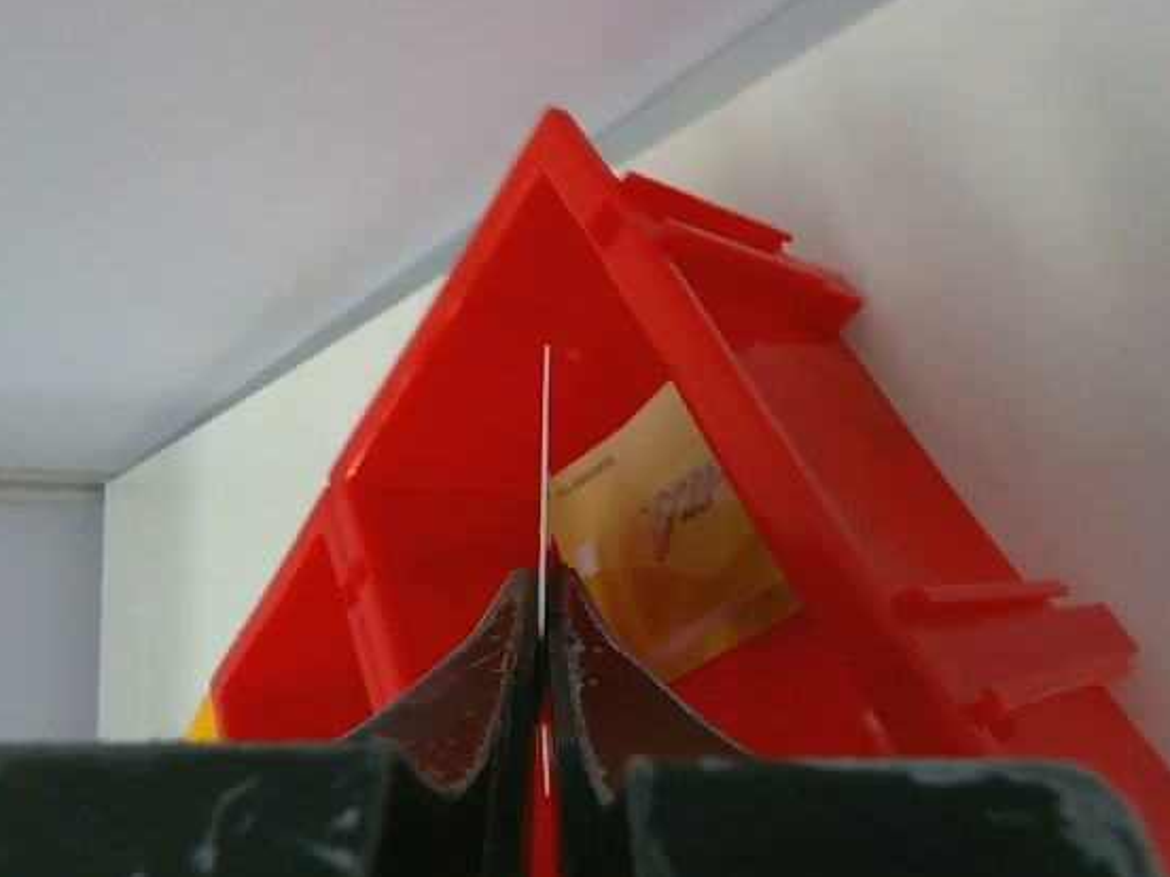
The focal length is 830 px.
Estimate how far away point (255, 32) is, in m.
0.220
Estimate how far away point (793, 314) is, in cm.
17.9
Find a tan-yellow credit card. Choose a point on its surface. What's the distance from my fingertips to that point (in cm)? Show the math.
Where the fingertips would meet: at (547, 586), depth: about 14.9 cm
Tan-yellow credit card: at (664, 545), depth: about 20.4 cm
Forward = object depth - fingertip depth = 20.4 - 14.9 = 5.5 cm
Right of the fingertips: about 2.7 cm
Down from the fingertips: about -0.2 cm
Distance = sqrt(forward^2 + right^2 + down^2) = sqrt(5.5^2 + 2.7^2 + (-0.2)^2) = 6.1 cm
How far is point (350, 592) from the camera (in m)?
0.214
